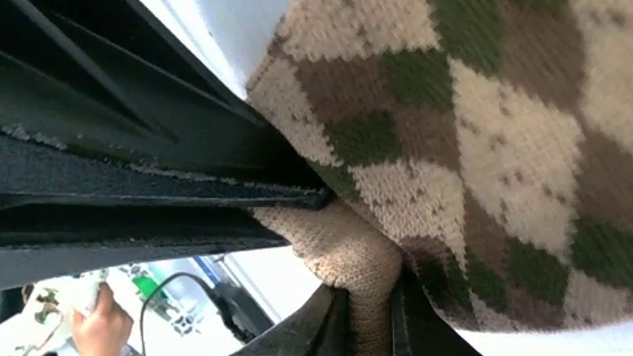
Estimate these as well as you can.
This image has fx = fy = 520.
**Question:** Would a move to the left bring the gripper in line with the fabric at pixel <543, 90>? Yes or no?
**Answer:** no

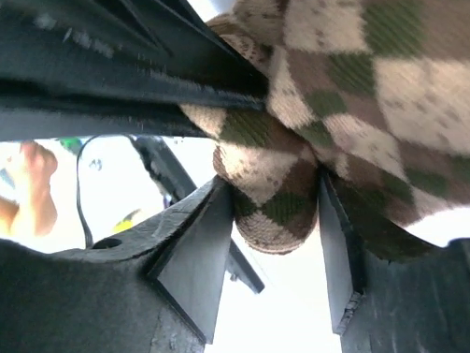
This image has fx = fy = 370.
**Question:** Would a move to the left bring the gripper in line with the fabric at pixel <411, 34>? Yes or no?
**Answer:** no

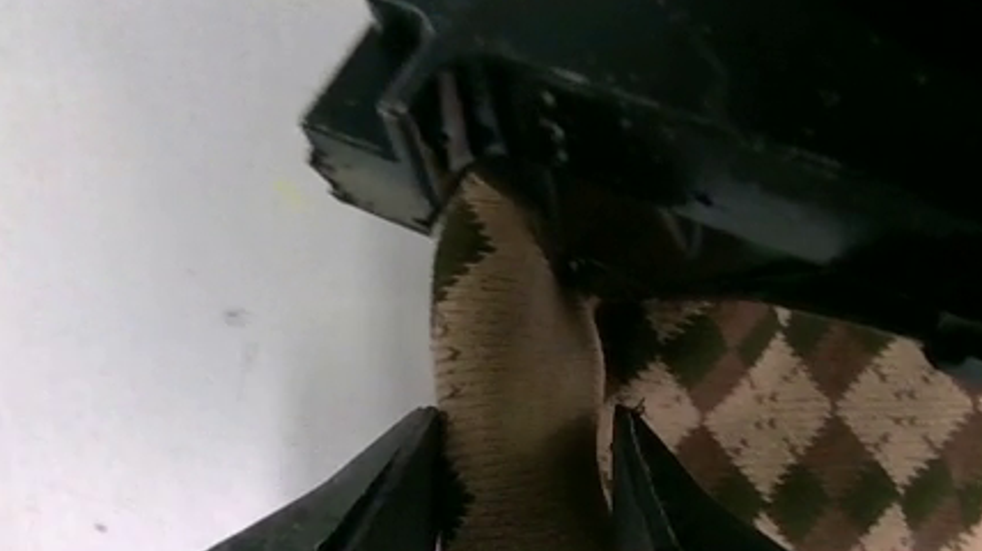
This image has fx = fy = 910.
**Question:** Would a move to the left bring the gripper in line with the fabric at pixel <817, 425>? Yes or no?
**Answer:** no

